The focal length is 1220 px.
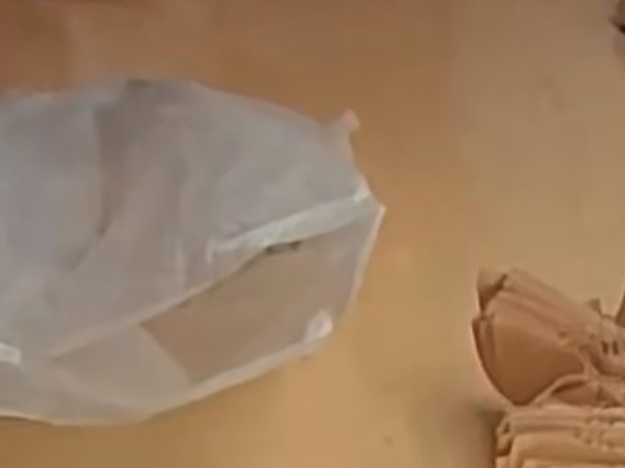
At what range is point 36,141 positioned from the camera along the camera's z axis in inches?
30.18

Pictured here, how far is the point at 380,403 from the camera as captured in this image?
2.330ft

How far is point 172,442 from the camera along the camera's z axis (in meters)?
0.694

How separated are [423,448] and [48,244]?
0.741 ft

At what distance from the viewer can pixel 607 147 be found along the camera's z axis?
104.4 cm

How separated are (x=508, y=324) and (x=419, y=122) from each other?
48.2 centimetres

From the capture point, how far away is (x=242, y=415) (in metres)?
0.707

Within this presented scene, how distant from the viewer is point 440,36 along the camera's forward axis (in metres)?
1.183

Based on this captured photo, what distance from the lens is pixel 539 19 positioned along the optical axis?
1.188 metres

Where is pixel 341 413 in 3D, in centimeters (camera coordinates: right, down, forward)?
(1.8, 10.2, 70.6)

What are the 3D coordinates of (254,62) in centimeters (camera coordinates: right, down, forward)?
(-4.9, -15.4, 113.2)

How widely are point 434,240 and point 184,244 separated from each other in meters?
0.405

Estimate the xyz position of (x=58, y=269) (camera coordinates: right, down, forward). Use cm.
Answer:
(-12.5, 1.8, 66.0)

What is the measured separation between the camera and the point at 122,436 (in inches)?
27.38

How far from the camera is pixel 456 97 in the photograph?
3.704 ft
